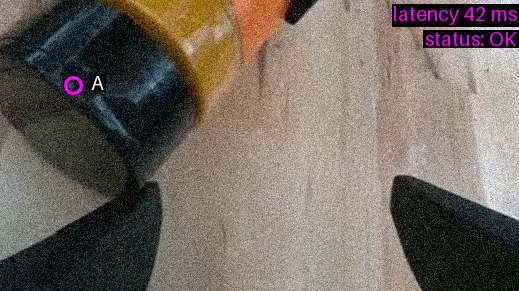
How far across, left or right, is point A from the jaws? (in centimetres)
4.0 centimetres left

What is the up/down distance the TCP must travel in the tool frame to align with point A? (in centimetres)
3.7 centimetres up

